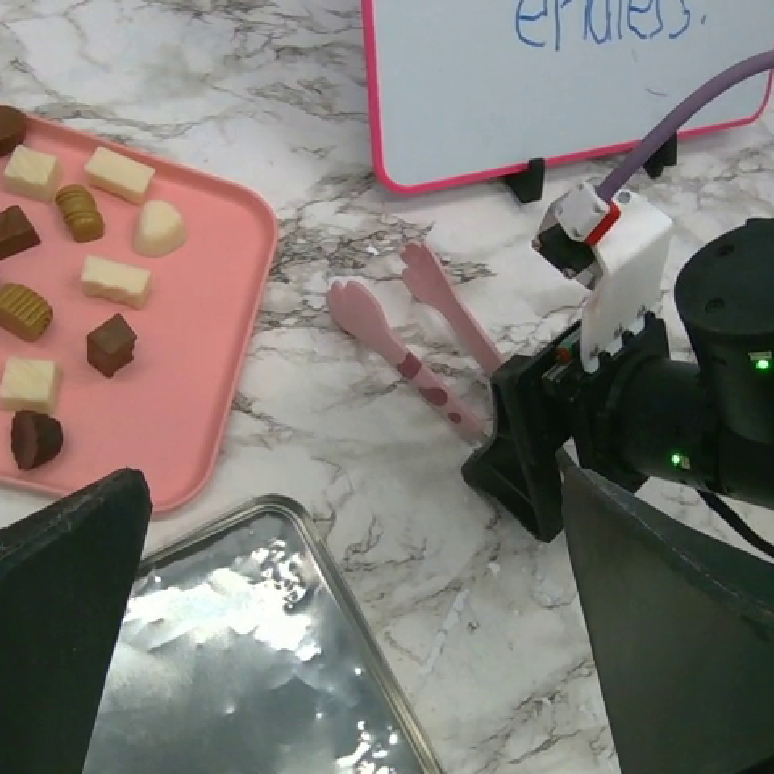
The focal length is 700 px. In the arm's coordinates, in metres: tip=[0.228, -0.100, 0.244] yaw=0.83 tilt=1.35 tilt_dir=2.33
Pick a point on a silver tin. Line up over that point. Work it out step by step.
Silver tin: at (229, 661)
Going straight down, the gripper lands at: (226, 634)
Offset right in the picture ≈ 0.003 m
Offset up in the picture ≈ -0.012 m
Picture right, in the arm's axes = (cos(yaw), sin(yaw)) = (cos(0.83), sin(0.83)) = (0.675, 0.738)
Picture up, in the arm's axes = (-sin(yaw), cos(yaw)) = (-0.738, 0.675)
Move = offset right * picture right + offset up * picture up = 0.003 * (0.675, 0.738) + (-0.012) * (-0.738, 0.675) = (0.011, -0.006) m
Goal = tip + move = (0.228, -0.100) + (0.011, -0.006) = (0.239, -0.106) m
Length of the move = sqrt(0.011^2 + (-0.006)^2) = 0.013 m
Lined up before moving (within 0.02 m)? 0.013 < 0.02, so yes
